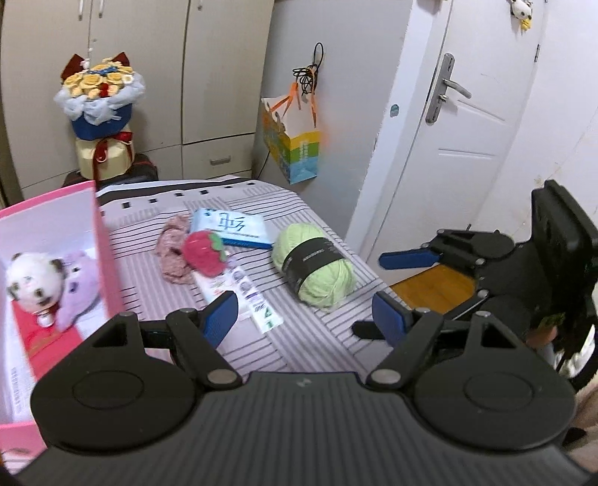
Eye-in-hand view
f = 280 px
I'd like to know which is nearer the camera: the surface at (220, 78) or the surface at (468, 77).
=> the surface at (468, 77)
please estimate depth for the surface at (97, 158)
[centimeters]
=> around 63.1 centimetres
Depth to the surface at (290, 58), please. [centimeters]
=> around 91.6 centimetres
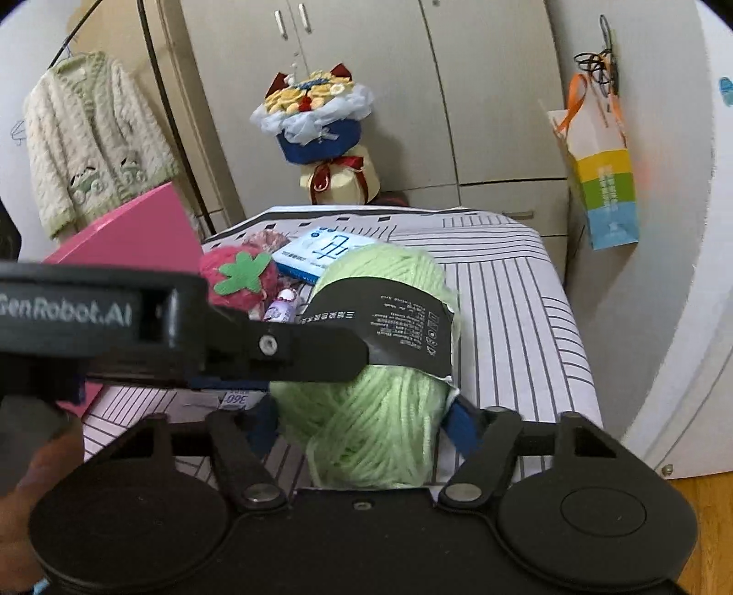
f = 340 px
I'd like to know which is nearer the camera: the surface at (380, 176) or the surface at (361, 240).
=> the surface at (361, 240)
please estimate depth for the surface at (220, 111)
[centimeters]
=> around 88.1 centimetres
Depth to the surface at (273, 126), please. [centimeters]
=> around 64.5 centimetres
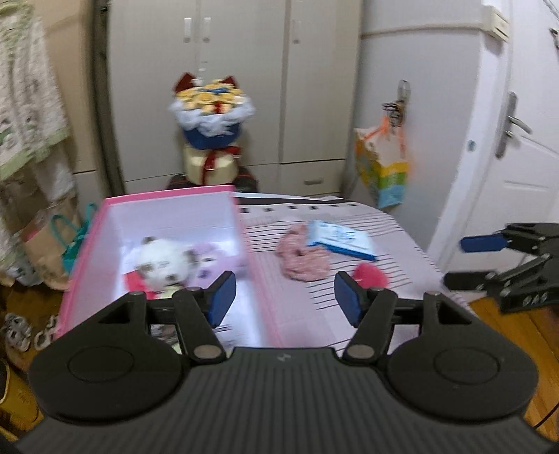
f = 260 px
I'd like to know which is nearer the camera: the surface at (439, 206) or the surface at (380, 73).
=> the surface at (439, 206)
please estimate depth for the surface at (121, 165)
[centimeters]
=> around 92.8 centimetres
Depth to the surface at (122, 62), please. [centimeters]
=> around 71.7 centimetres
